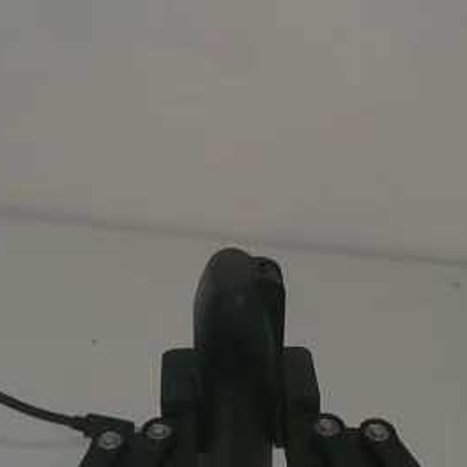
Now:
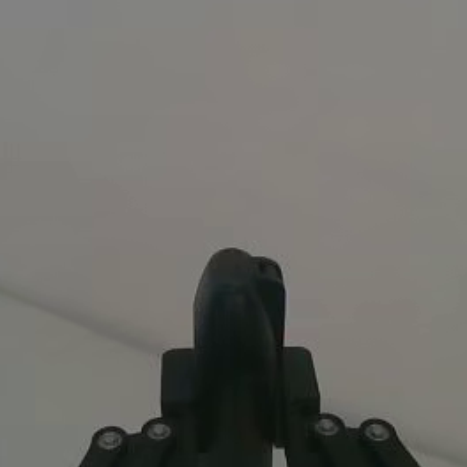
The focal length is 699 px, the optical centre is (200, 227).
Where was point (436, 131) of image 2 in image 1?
[249, 9]
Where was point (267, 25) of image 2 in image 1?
out of view
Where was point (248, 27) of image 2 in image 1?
out of view
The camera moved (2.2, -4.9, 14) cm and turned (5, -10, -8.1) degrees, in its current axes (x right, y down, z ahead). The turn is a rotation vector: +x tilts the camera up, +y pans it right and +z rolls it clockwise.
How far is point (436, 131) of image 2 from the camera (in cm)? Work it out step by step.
Match in image 1: (249, 9)
Lens distortion: small
Corrected for the turn = (249, 9) rotated by (-5, 10, 8.1) degrees = (398, 86)
Parallax in y = 86 - 131 = -45 px
Pixels from centre = 86 - 227 = -141 px
Depth = (focal length * move down - pixels from centre * move ahead) / parallax = (699 * (-4.9) - (-141) * 14) / (-45) = (-3425.1 - (-1974)) / (-45) = -1451.1 / (-45) = 32.2 cm
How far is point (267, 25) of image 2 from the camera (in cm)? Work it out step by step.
Match in image 1: out of view, so can't triangulate
Depth by eye: about 33.1 cm
